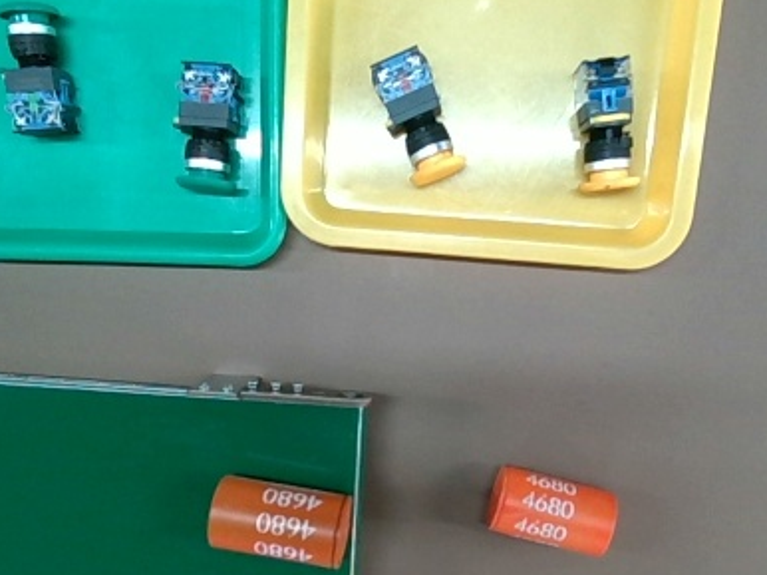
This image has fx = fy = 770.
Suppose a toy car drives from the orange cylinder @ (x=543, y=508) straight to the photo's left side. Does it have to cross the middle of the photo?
yes
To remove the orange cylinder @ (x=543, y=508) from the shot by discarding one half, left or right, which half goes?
right
